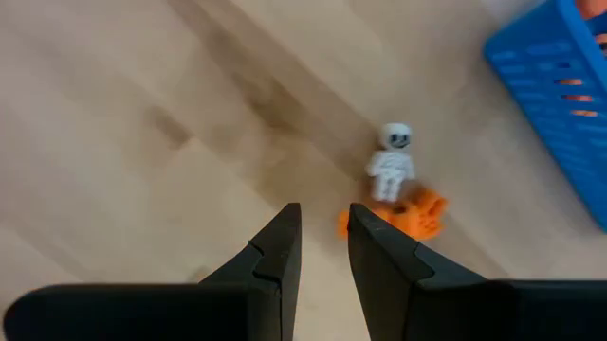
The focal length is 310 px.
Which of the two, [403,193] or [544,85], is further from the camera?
[403,193]

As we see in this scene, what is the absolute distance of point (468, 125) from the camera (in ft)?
0.480

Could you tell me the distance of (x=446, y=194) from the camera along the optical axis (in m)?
0.151

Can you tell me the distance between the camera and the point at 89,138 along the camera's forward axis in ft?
0.451

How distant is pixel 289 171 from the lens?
0.476ft

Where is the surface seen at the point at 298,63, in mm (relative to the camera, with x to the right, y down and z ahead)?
(-1, -47, 137)

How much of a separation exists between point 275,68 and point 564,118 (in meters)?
0.119

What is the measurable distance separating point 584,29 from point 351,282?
132mm

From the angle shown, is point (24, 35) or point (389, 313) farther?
point (24, 35)

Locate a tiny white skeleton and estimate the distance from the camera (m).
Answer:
[389,163], 0.136 m

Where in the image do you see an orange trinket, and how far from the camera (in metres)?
(416, 213), 0.135 metres

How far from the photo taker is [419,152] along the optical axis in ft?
0.482

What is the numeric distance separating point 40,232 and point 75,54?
0.275 feet

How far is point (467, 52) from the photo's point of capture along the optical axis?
14.1cm

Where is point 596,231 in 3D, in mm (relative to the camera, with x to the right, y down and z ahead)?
(153, 33, 158)

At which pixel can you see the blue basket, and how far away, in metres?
(560,95), 0.113 metres

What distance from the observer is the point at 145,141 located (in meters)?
0.139

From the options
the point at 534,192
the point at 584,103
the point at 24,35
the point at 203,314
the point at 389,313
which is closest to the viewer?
the point at 203,314

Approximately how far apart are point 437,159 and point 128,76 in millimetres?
147

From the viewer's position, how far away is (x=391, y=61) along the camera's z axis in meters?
0.140
